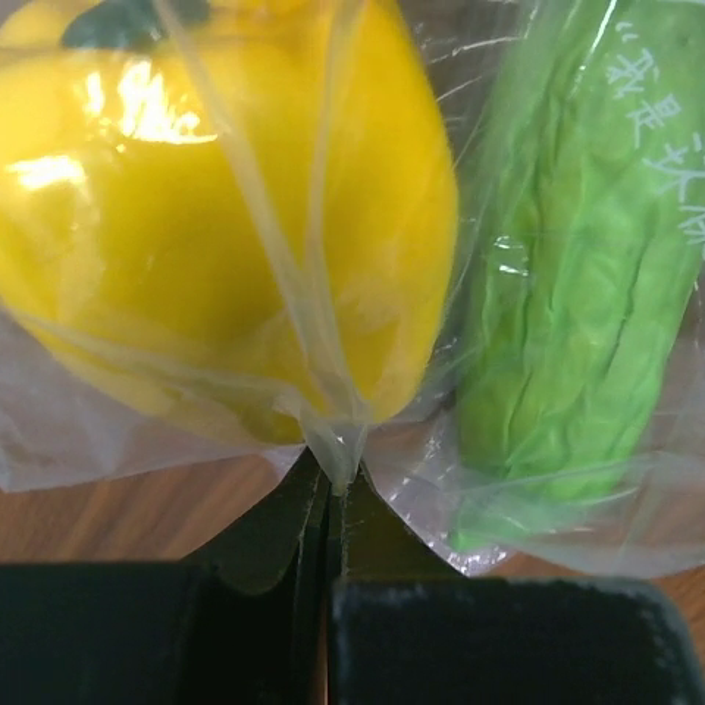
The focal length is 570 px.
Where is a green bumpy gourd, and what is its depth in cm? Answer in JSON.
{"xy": [594, 281], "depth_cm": 14.4}
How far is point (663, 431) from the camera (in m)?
0.168
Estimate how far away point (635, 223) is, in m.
0.140
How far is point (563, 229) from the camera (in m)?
0.143
